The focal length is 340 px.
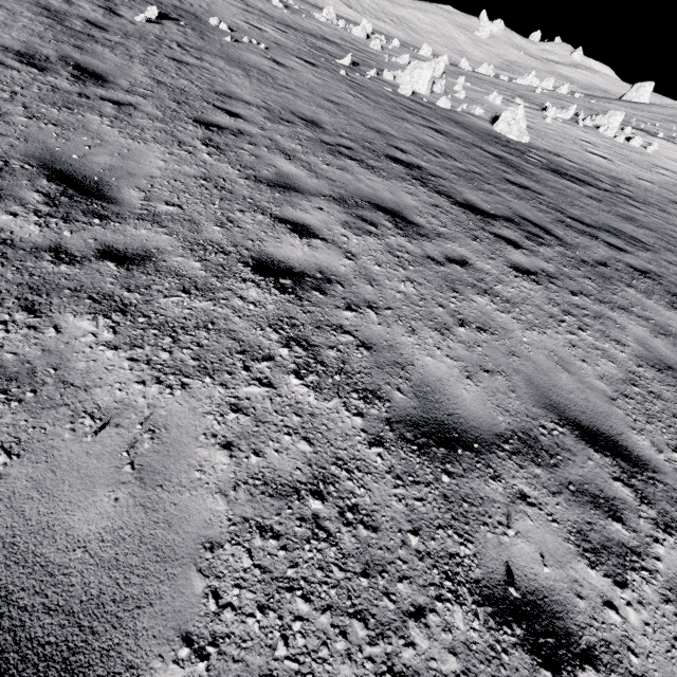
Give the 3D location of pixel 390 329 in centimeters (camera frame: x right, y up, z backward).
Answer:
(52, 9, -336)

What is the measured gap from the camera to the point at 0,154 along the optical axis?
3486mm

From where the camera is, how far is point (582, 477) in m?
2.75

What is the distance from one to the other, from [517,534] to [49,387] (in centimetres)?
308

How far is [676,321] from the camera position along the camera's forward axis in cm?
589

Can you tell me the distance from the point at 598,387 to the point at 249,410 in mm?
3754

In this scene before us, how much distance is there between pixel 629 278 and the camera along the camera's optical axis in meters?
6.77

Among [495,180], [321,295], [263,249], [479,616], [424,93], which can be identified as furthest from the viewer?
[424,93]

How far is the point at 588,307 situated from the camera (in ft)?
17.0

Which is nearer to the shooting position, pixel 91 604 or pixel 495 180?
pixel 91 604

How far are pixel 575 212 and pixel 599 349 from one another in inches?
281

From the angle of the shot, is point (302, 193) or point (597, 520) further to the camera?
point (302, 193)

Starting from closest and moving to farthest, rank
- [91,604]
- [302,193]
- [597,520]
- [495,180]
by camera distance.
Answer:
1. [91,604]
2. [597,520]
3. [302,193]
4. [495,180]

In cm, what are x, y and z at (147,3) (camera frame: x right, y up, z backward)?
(-689, 1208, -1221)

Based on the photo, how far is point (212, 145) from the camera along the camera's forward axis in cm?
523

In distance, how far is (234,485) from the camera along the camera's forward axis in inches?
76.4

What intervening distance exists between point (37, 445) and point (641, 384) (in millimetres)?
5687

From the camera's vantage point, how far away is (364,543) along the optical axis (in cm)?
193

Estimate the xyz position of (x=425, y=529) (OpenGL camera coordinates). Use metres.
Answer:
(0.54, -1.18, -2.09)

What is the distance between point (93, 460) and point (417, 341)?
2.67m

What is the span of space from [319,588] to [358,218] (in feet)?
14.5

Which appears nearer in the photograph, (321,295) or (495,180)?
(321,295)

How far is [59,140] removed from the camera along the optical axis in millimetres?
4031
